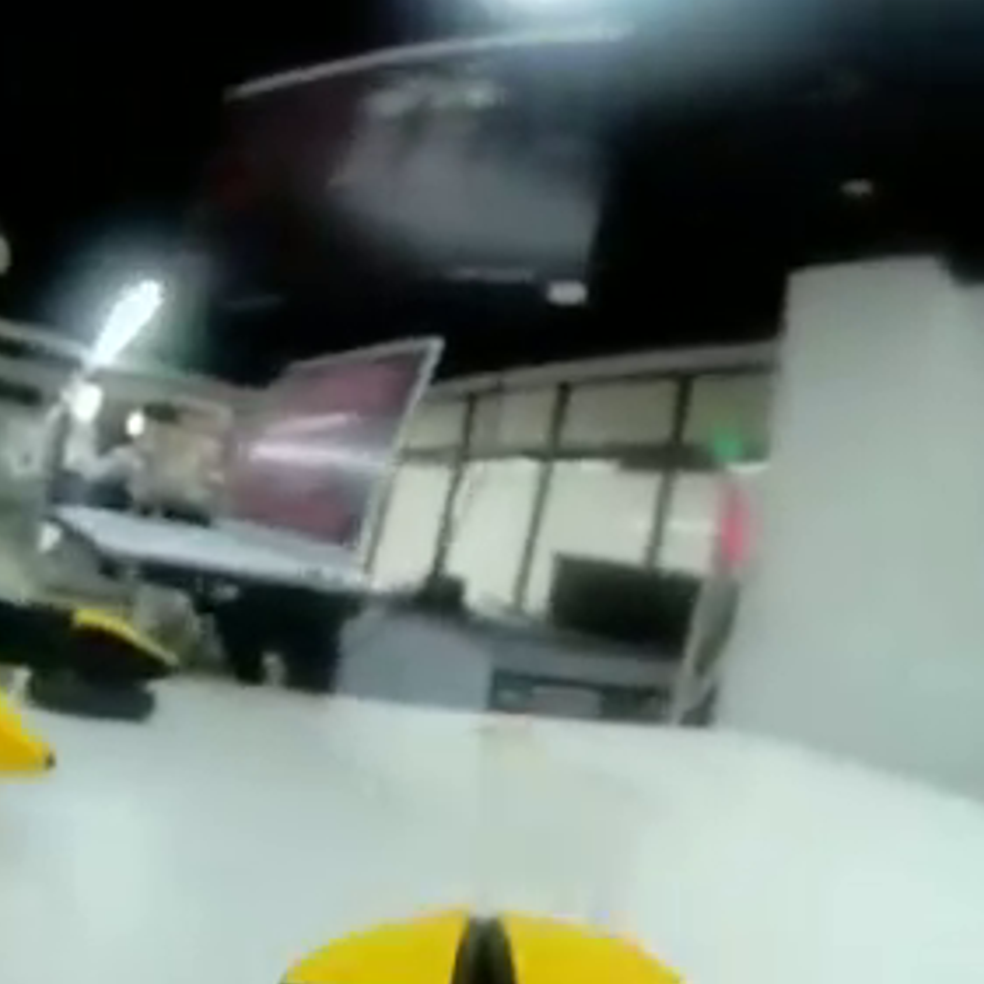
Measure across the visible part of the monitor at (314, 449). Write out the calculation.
Physical size ≈ 22.7 cm
Edges: (282, 534), (352, 350)
Size in pixels = √((352 - 282)² + (534 - 350)²) = 197 px
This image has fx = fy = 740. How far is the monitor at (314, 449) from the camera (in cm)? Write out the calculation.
Distance from the camera = focal length · physical size / size in pixels = 740 · 22.7 / 197 = 85.3 cm
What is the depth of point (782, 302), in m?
3.155
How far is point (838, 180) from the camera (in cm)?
231.1
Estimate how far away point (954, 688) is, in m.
2.273
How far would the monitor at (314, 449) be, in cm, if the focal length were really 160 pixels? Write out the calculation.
Distance from the camera = focal length · physical size / size in pixels = 160 · 22.7 / 197 = 18.4 cm
